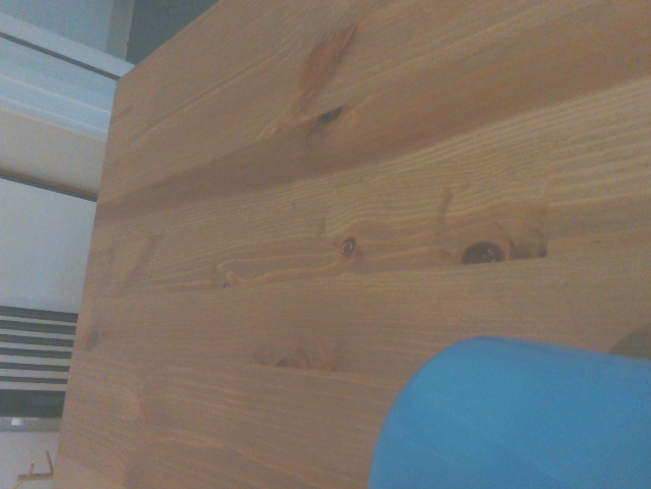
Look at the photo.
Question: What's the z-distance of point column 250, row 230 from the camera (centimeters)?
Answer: 36.0 cm

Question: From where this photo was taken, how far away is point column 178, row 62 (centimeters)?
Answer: 49.3 cm

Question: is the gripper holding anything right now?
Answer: not that i can see

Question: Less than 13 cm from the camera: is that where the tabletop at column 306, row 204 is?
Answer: no

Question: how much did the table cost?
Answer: i can't tell the price of the table from a photo.

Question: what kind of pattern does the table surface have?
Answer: wood grain with dark knots

